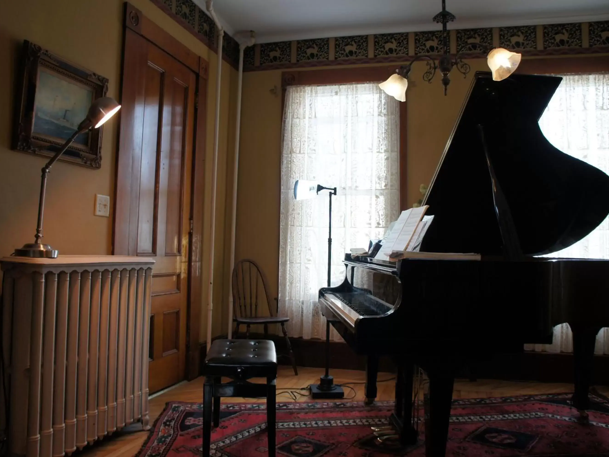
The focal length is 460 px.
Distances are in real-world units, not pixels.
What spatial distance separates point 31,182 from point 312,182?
76.5 inches

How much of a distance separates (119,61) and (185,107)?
0.77 m

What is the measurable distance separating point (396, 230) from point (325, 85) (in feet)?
7.39

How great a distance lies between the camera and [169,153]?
3323 mm

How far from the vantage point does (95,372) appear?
2.09 m

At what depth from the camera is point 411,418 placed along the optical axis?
2.41 metres

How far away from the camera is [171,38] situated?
332 cm

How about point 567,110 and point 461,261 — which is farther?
point 567,110

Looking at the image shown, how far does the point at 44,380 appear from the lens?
6.11 feet

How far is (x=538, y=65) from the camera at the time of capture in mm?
3856

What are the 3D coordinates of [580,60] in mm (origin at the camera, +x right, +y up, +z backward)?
(2268, 1378, -3804)

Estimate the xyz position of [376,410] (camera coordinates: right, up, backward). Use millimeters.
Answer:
(456, -1150, -2909)

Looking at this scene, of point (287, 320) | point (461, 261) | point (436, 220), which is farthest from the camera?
point (287, 320)

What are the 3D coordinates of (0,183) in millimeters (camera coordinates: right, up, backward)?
(-1349, 199, -2029)

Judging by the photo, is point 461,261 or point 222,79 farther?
point 222,79

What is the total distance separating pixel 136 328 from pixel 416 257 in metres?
1.48

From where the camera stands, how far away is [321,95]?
4.12 metres

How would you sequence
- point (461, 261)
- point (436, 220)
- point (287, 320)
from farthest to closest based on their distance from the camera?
point (287, 320) → point (436, 220) → point (461, 261)

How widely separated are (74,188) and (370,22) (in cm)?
283

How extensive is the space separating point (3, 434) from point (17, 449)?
0.16 meters

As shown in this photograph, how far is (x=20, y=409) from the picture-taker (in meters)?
1.84

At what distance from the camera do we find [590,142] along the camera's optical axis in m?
3.72
